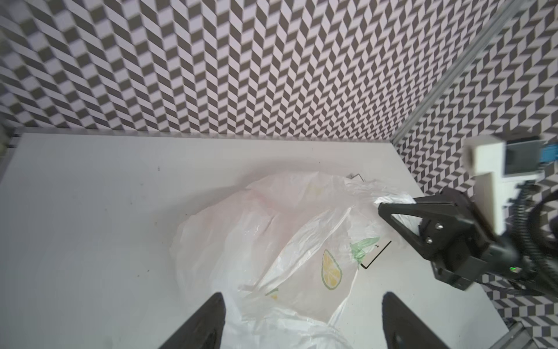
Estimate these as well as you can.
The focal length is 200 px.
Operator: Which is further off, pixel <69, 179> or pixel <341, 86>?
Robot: Pixel <341, 86>.
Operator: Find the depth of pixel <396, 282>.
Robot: 52.6 cm.
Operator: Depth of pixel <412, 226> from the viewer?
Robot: 24.8 cm.
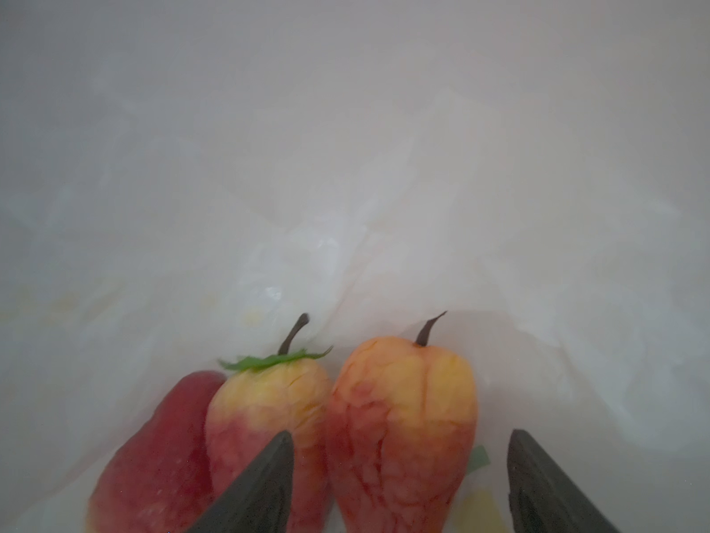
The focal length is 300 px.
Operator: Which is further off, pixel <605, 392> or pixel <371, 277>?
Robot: Pixel <371, 277>.
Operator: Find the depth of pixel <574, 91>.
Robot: 15.6 cm.
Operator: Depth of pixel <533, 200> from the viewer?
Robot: 14.0 cm.
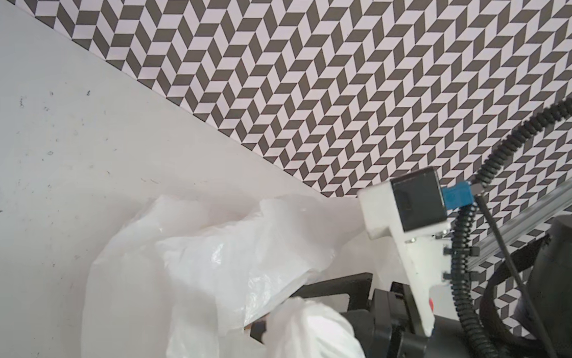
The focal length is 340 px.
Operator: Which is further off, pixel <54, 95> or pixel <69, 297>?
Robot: Pixel <54, 95>.
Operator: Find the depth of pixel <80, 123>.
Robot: 38.9 cm.
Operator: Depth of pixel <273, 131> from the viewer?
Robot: 65.2 cm.
